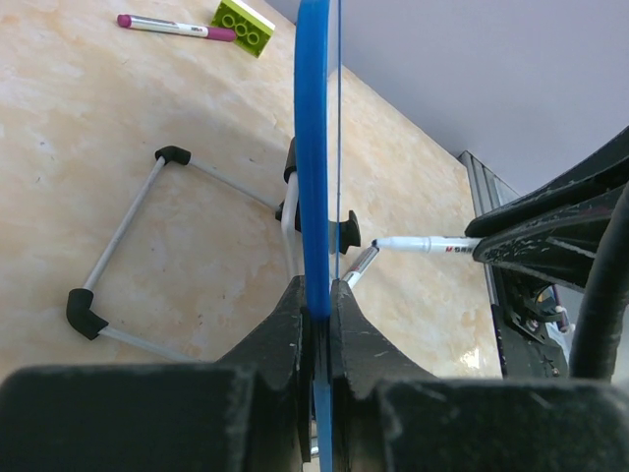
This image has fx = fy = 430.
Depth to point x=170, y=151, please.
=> 12.1 in
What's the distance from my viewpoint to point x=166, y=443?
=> 1.3 in
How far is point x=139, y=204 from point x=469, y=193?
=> 21.0 in
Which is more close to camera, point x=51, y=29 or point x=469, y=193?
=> point x=51, y=29
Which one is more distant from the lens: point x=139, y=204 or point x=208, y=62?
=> point x=208, y=62
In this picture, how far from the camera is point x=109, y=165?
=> 10.7 in
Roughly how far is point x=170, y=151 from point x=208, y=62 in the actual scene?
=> 6.6 in
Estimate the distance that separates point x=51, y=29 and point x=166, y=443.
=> 15.0 in
